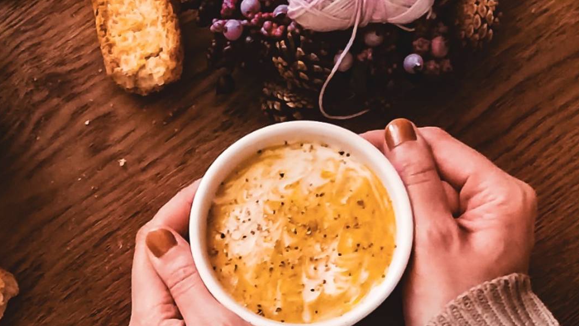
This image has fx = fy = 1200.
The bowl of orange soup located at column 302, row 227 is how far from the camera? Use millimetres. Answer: I'd estimate 586 millimetres.
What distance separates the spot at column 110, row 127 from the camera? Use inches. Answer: Roughly 27.0 inches from the viewpoint.
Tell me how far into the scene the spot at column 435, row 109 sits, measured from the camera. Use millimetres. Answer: It's roughly 677 millimetres from the lens.
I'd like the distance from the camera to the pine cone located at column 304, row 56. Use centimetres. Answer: Approximately 63.7 centimetres.
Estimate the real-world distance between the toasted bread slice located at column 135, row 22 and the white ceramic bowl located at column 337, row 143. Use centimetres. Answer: Best guess: 15.0 centimetres.
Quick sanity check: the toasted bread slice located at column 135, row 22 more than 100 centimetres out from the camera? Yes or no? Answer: no
